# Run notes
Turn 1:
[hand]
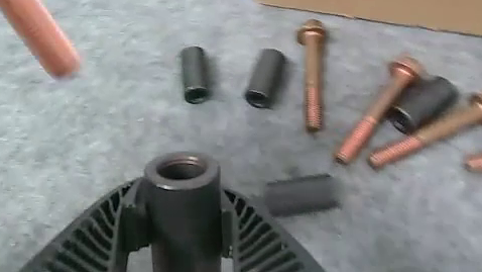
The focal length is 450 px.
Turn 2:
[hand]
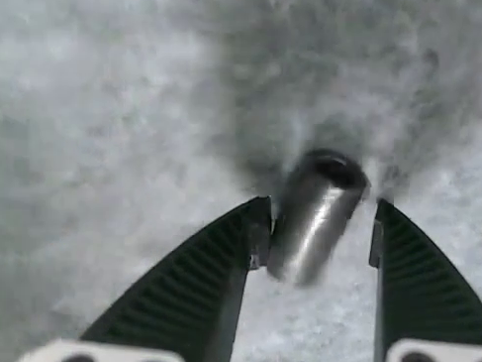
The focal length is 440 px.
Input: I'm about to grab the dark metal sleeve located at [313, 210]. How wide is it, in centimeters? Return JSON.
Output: {"value_cm": 1.9}
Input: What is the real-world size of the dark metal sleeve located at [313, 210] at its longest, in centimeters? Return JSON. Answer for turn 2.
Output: {"value_cm": 3.8}
